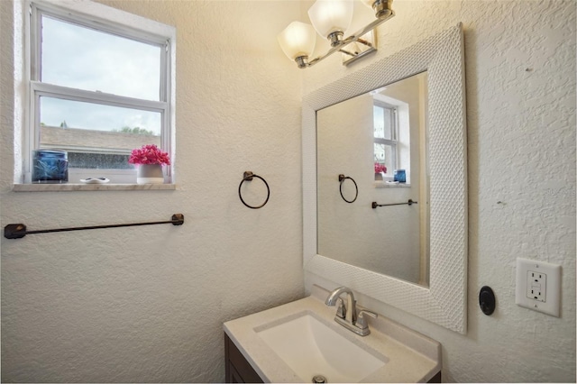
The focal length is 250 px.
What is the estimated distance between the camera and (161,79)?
1.19 metres

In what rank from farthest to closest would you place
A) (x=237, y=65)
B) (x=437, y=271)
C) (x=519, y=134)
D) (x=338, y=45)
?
1. (x=237, y=65)
2. (x=338, y=45)
3. (x=437, y=271)
4. (x=519, y=134)

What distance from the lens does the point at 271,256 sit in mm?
1287

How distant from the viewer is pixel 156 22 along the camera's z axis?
103 cm

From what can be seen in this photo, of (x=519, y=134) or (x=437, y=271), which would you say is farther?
(x=437, y=271)

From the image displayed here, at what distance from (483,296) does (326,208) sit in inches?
27.7

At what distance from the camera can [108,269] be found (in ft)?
3.07

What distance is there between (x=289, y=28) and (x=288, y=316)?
1322 mm

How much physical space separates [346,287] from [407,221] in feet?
1.35

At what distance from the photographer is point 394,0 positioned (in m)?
0.94

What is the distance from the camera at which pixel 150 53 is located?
3.84ft

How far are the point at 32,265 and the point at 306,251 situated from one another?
3.57 ft

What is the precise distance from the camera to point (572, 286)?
581 millimetres

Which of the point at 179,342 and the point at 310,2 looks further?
the point at 310,2

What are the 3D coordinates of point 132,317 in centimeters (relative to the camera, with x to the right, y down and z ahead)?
(-61, 49, 98)

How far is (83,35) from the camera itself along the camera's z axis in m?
1.04

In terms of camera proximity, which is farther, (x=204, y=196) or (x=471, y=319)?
(x=204, y=196)

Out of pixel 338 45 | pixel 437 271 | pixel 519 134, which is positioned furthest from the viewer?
pixel 338 45

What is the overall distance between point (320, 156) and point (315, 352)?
0.90 m

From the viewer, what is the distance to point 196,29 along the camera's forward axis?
110cm

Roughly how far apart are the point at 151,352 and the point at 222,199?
26.8 inches

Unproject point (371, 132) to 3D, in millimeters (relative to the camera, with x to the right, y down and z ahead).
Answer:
(357, -257, 1064)

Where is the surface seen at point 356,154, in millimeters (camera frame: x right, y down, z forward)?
(316, -173, 1151)
